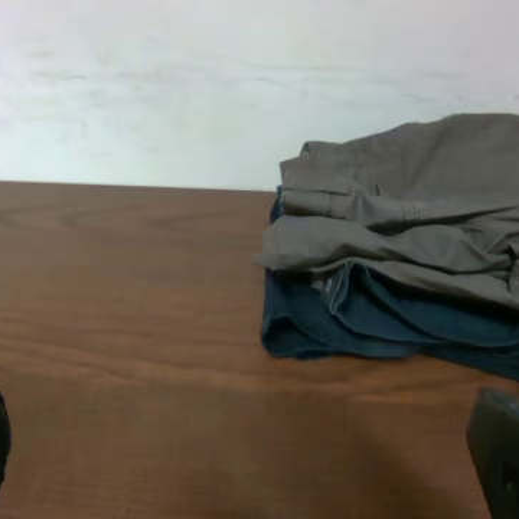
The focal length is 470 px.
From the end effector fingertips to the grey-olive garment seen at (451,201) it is 286 mm.
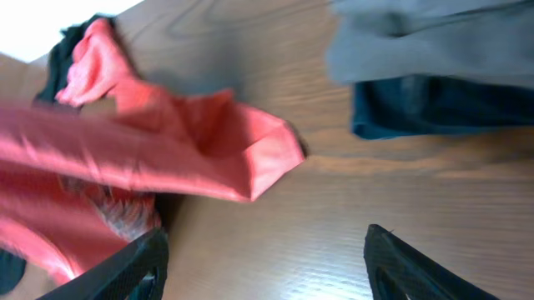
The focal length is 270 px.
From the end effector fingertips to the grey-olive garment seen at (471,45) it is 140 mm.
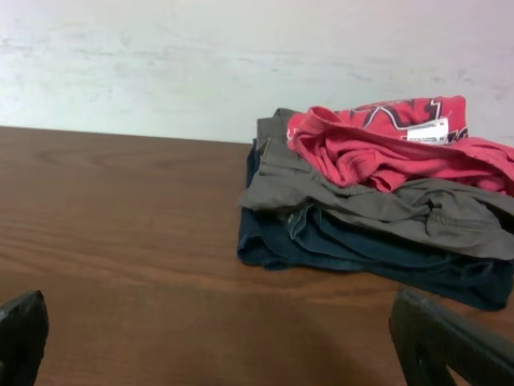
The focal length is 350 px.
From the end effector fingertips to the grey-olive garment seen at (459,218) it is 279 mm.
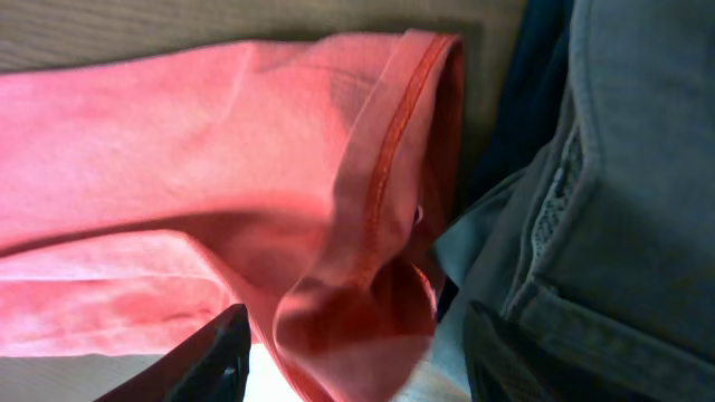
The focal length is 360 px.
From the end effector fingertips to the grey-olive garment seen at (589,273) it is 56 mm.
